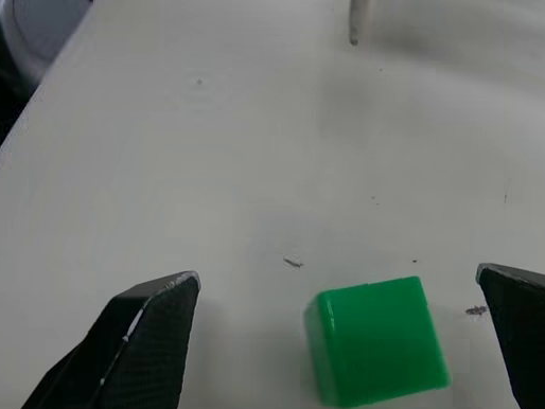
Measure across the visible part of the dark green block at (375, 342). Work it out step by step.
Physical span: about 2.6 cm
Edge pixels: (363, 285), (387, 398)
Apparent span = sqrt((387 - 363)^2 + (398 - 285)^2) = 116 px
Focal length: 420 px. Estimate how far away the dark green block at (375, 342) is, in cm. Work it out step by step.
Distance = focal length * physical span / apparent span = 420 * 2.6 / 116 = 9.4 cm
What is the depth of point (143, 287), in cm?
8.3
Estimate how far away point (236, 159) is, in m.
0.139
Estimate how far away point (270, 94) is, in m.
0.149
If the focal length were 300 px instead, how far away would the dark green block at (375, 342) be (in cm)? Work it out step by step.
Distance = focal length * physical span / apparent span = 300 * 2.6 / 116 = 6.7 cm
